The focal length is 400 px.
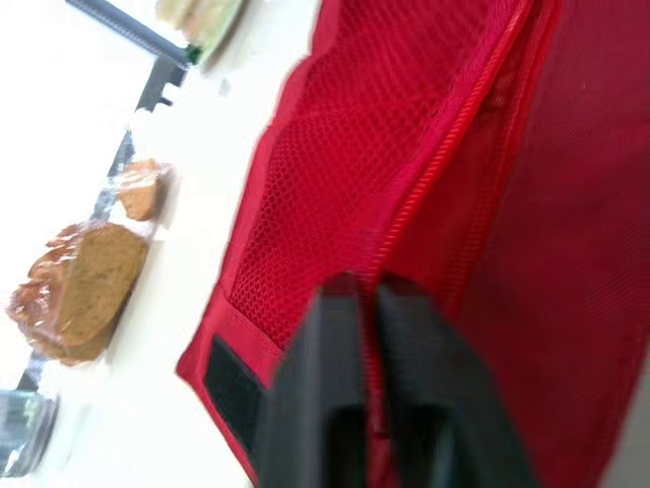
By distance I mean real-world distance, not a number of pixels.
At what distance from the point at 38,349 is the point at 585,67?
37.7 centimetres

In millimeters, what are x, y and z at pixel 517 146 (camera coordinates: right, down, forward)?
(50, -26, 105)

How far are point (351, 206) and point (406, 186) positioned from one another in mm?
36

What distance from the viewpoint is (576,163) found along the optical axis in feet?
0.359

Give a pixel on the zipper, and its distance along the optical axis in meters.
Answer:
[438,163], 0.092 meters

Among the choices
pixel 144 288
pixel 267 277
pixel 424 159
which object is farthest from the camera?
pixel 144 288

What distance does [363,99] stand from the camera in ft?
0.463

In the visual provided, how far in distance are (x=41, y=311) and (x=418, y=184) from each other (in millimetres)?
321

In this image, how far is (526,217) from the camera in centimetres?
11.0

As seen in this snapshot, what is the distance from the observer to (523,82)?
10.2cm

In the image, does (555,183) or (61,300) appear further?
(61,300)

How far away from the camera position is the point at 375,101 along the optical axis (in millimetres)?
136

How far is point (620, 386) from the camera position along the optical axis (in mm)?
85

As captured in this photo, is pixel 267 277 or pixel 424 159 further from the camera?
pixel 267 277

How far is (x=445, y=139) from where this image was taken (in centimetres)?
9.4

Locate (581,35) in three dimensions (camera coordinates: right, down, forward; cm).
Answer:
(7.7, -6.4, 12.0)

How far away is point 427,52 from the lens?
0.124 m

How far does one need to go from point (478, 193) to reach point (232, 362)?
0.330 feet
